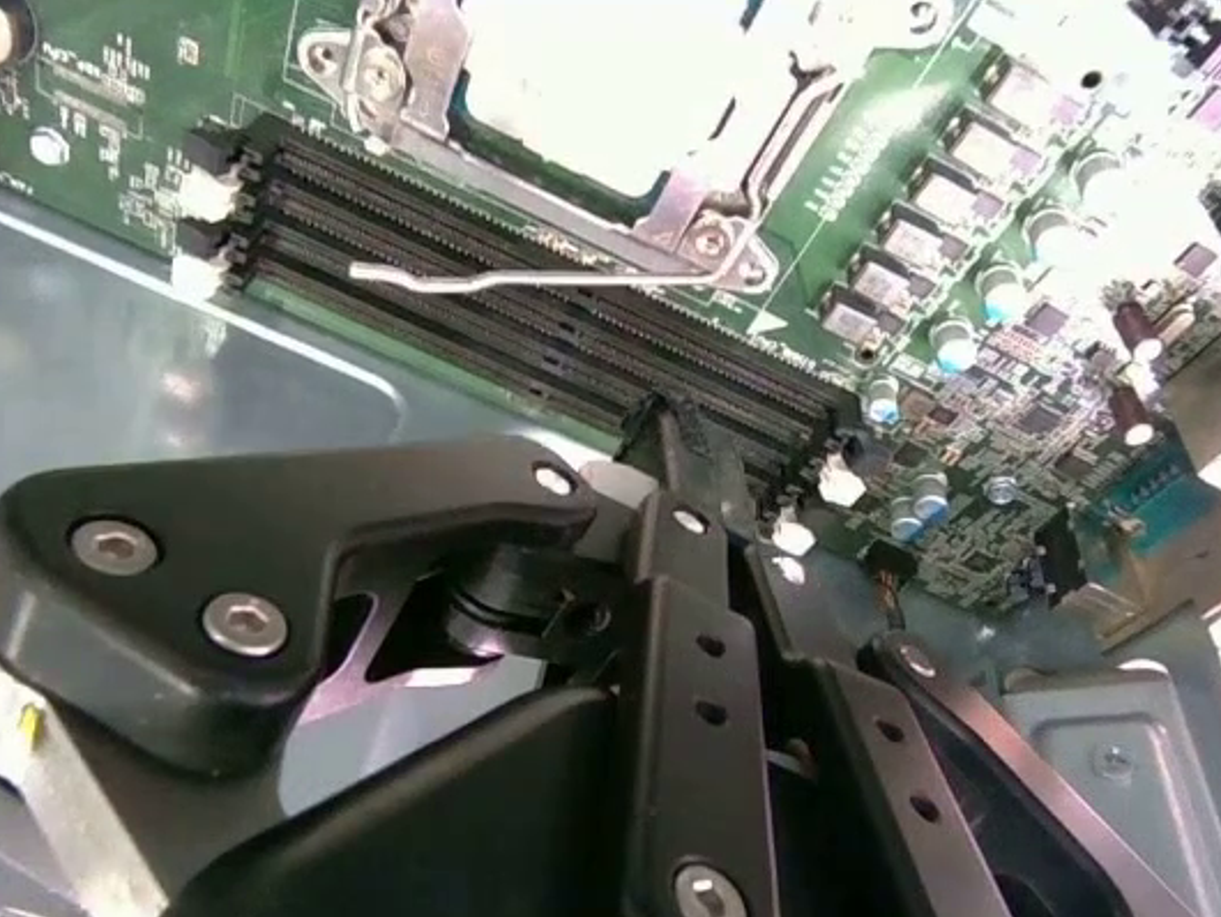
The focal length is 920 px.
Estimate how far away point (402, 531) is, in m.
0.094
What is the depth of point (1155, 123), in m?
0.161
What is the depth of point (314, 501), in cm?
9.1
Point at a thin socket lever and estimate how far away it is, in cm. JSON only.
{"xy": [501, 279], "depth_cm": 19.9}
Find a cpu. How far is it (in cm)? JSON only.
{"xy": [595, 63], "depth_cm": 16.1}
